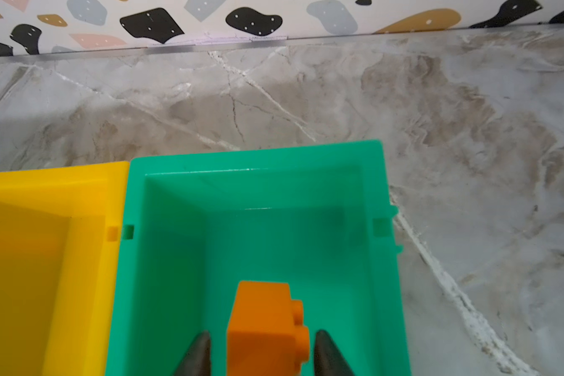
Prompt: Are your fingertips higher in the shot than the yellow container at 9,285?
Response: Nope.

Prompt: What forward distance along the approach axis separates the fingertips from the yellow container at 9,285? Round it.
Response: Around 8cm forward.

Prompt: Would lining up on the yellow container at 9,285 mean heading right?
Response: Nope.

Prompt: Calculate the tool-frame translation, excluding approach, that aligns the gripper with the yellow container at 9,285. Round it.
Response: Go 17cm left and 5cm down.

